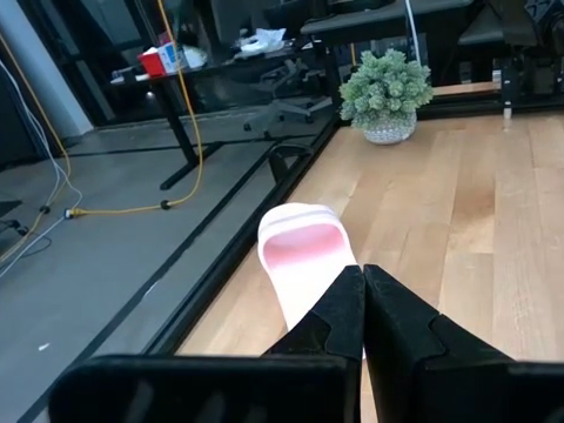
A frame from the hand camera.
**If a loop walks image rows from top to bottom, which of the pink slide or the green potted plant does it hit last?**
The pink slide

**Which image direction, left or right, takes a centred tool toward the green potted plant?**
Right

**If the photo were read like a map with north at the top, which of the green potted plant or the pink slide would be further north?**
The green potted plant

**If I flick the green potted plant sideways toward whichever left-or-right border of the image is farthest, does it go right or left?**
Left

